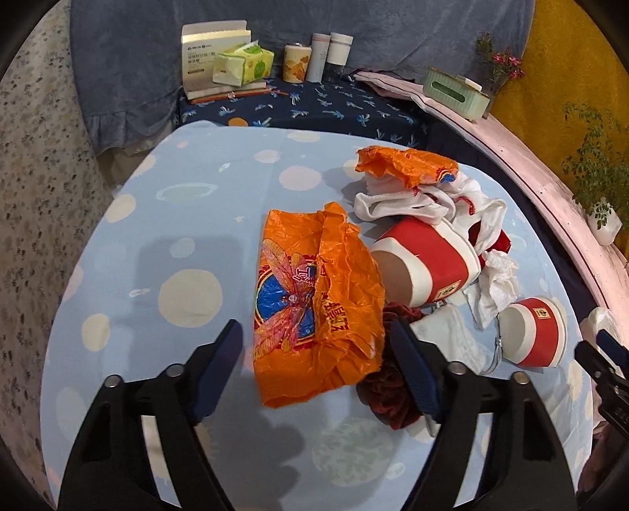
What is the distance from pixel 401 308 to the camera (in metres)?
0.148

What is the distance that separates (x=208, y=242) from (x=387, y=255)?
146mm

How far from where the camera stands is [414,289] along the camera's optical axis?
14.9cm

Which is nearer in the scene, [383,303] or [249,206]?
[383,303]

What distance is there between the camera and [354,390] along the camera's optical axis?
0.139 m

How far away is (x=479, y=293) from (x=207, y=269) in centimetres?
25.3

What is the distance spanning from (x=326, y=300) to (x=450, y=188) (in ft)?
0.533

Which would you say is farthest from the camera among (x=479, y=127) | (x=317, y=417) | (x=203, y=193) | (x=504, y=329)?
(x=479, y=127)

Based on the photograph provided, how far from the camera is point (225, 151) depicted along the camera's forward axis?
0.286 metres

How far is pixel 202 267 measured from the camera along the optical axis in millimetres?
179

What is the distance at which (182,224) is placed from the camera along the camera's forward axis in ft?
0.667

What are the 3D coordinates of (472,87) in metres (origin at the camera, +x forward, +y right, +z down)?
(0.436, 0.429, -0.459)

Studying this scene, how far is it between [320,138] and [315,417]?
343mm

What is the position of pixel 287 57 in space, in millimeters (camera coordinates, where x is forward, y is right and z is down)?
(568, -86, -618)

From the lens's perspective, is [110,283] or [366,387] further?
[110,283]

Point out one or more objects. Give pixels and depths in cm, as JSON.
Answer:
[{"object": "light blue dotted cloth", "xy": [157, 235], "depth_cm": 19.2}, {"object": "tissue pack", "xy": [244, 62], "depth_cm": 40.2}, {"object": "orange plastic bag", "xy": [314, 298], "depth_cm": 15.0}]

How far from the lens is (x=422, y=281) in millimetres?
151

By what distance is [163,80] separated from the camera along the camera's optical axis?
1.457ft
